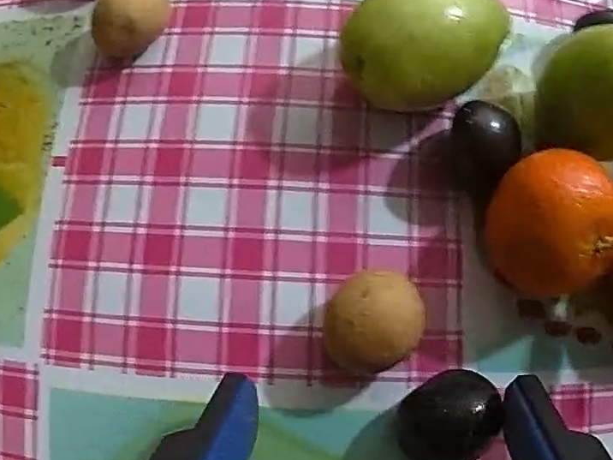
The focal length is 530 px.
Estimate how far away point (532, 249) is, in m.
0.126
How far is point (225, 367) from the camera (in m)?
0.137
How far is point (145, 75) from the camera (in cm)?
15.1
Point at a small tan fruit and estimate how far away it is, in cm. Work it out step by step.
Position in the image: (373, 320)
Endpoints: (374, 270), (374, 373)
Size in pixels = 373 − 270 = 103 px
True size ≈ 2.5 cm
Distance = focal length × true size ÷ size in pixels = 530 × 2.5 ÷ 103 = 12.9 cm
